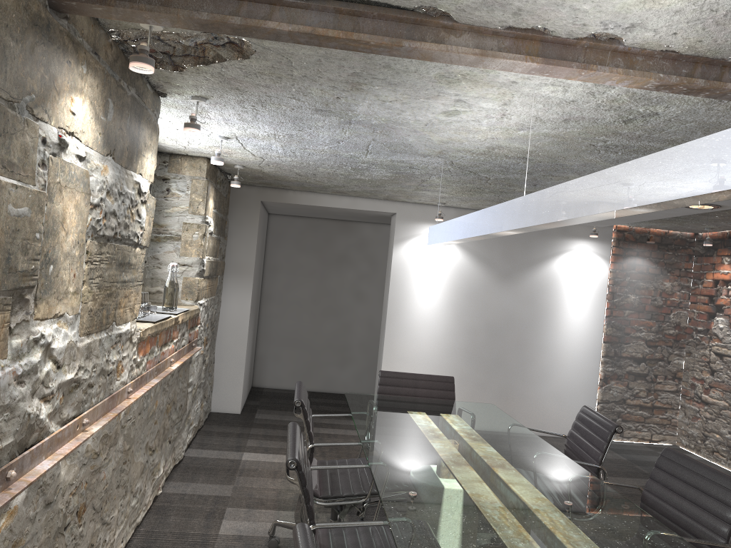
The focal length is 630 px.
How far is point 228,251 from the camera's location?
5.92m

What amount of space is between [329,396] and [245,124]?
14.5 feet

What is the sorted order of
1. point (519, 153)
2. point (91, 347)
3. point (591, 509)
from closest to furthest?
point (591, 509) < point (91, 347) < point (519, 153)

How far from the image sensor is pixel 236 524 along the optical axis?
343 cm

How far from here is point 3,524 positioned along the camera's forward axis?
1.70 m

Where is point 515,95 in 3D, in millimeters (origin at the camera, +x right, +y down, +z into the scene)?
(568, -680, 2406)

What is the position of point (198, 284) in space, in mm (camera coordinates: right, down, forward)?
(-1206, 75, 4562)

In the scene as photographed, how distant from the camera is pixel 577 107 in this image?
2.48 metres

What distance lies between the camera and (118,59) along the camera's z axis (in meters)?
2.27

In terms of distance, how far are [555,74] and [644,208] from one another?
62 cm

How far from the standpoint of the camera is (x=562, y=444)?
19.5 feet

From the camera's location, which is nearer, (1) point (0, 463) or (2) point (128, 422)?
(1) point (0, 463)

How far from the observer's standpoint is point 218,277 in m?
5.57

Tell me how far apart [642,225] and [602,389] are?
5.39 ft

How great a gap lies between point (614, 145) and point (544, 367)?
141 inches

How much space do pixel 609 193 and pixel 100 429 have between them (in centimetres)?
202

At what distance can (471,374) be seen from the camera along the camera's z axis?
20.2 feet

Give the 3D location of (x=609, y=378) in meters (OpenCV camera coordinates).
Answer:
(2.34, 1.00, 6.07)

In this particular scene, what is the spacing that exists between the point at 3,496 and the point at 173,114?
2.21 meters

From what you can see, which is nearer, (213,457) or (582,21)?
(582,21)

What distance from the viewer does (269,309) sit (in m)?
7.32

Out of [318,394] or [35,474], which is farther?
[318,394]

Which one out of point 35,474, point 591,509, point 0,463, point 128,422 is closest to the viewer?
point 0,463
